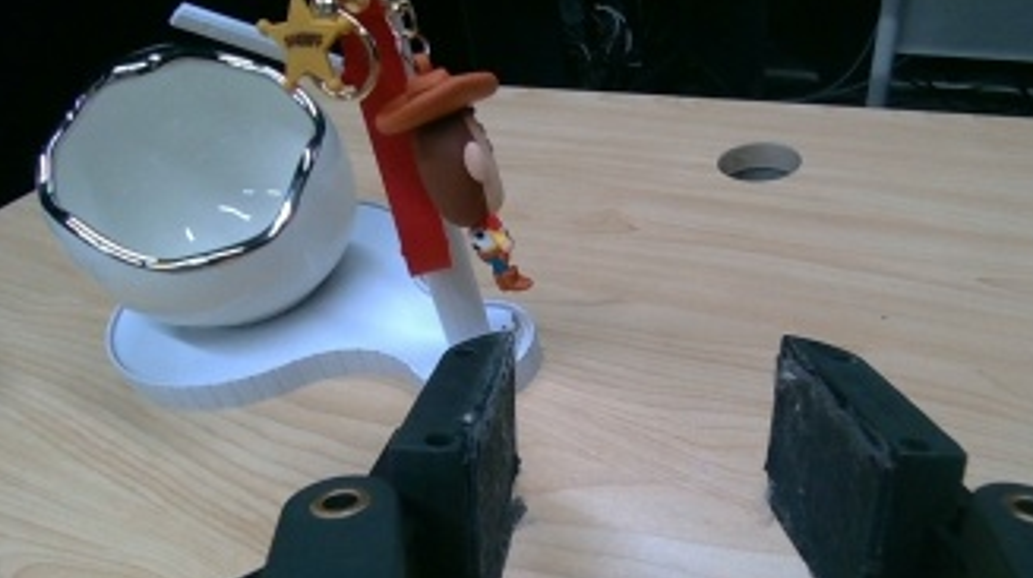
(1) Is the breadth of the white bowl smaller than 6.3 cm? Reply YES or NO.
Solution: NO
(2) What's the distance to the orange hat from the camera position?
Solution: 19 cm
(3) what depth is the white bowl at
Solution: 36 cm
